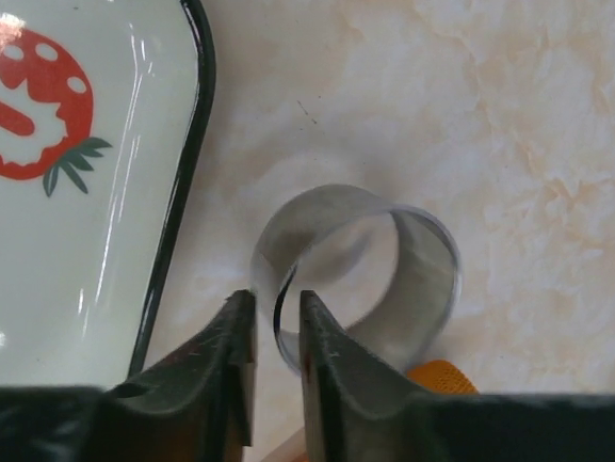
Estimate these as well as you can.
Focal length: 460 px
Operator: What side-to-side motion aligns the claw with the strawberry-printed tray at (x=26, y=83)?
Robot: Left: 78 millimeters.
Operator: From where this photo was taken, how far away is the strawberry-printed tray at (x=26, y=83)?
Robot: About 143 millimeters.
